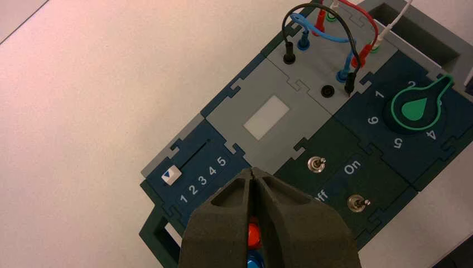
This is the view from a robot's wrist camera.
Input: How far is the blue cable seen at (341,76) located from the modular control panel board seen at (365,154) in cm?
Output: Close to 8.6 centimeters.
